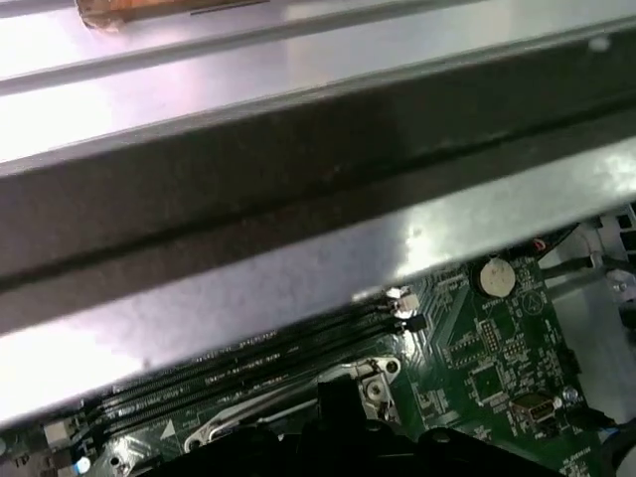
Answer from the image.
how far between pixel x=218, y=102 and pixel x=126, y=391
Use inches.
5.7in

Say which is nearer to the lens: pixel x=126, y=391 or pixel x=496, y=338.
Pixel x=126, y=391

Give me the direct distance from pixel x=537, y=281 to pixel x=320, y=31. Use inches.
7.2in

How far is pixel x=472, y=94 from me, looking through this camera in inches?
1.5in

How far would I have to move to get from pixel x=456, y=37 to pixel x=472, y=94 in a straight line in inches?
9.3in

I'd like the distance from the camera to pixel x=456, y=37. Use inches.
9.3in

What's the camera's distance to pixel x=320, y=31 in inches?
8.7in

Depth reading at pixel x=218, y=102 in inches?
8.1in

